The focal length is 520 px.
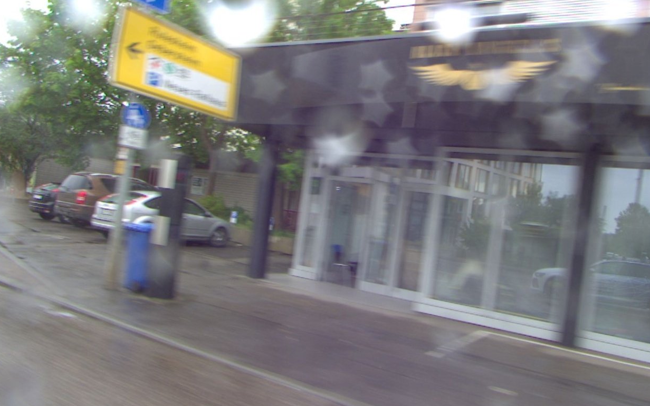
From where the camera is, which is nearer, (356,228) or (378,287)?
(378,287)

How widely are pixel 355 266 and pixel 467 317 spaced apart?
539cm

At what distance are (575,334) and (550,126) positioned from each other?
3.04 meters

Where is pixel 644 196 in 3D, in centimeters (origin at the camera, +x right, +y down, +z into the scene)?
(475, -9, 743)

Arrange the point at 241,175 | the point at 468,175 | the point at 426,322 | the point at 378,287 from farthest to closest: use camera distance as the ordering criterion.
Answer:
the point at 241,175 → the point at 378,287 → the point at 468,175 → the point at 426,322

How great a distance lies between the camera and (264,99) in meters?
9.64

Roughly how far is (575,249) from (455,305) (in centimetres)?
217

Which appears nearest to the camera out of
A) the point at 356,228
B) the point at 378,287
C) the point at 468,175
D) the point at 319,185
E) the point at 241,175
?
the point at 468,175

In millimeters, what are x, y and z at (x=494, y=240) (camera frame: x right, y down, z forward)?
(2812, 603, 8470)

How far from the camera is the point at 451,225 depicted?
9145 millimetres

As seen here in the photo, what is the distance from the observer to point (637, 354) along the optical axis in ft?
23.6

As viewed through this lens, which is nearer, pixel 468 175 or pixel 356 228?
pixel 468 175

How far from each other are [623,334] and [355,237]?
7828mm

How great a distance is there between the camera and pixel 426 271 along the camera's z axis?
30.0 ft

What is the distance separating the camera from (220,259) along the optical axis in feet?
45.3

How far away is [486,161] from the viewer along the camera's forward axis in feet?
28.6

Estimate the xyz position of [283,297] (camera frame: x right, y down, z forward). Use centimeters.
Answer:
(-74, 164, 939)

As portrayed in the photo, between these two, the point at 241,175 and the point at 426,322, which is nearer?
the point at 426,322

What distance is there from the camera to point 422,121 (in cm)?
795

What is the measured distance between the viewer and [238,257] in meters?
14.9

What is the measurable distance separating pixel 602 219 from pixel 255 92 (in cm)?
615

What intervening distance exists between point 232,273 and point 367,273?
3.07m

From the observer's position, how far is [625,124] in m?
6.44
